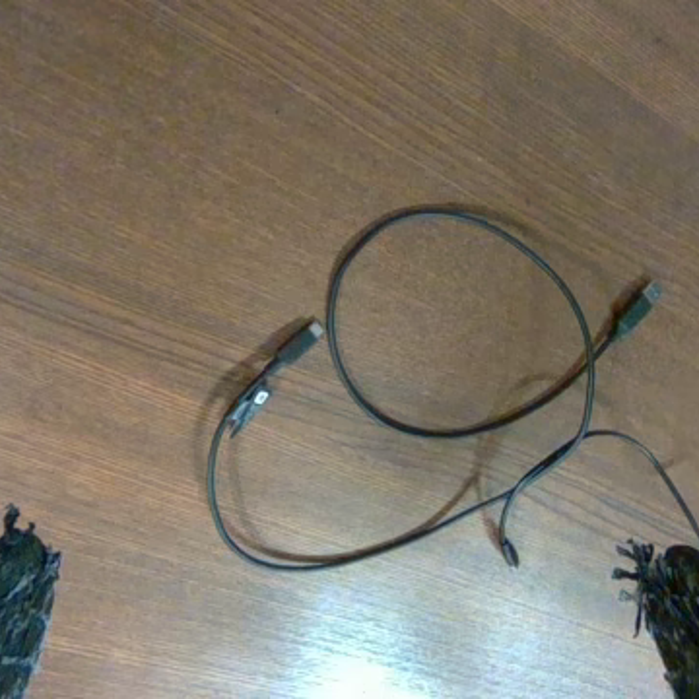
gripper advance needed to reach the small plug at pixel column 637, row 309 (centimeters): 31.9
the small plug at pixel column 637, row 309 lateral offset from jaws (centimeters): right by 18.3
